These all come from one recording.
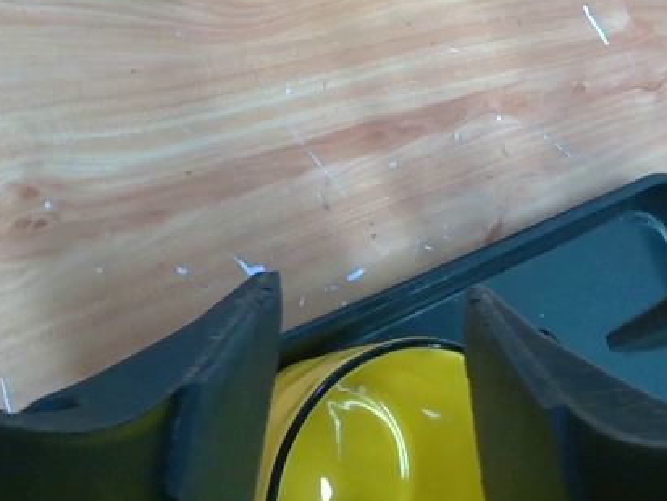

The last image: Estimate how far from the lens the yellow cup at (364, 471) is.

It's 24.1 centimetres away.

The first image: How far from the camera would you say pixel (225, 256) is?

About 24.5 centimetres from the camera.

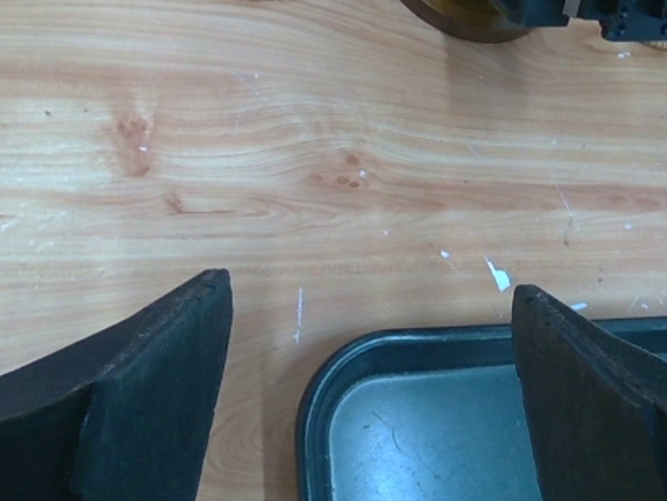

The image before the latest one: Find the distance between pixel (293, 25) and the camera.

The depth is 27.6 centimetres.

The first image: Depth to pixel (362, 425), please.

24.3 centimetres.

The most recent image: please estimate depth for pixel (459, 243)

It's about 28.3 centimetres away.

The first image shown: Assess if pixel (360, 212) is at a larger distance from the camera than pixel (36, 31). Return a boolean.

True

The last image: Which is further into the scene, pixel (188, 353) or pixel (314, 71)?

That would be pixel (314, 71).

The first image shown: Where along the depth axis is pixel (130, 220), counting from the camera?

The depth is 23.5 centimetres.

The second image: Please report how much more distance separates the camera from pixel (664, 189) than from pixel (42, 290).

About 8.6 centimetres.

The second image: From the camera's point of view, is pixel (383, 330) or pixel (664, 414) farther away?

Looks like pixel (383, 330).

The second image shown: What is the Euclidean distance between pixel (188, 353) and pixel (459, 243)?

That's roughly 18.6 centimetres.

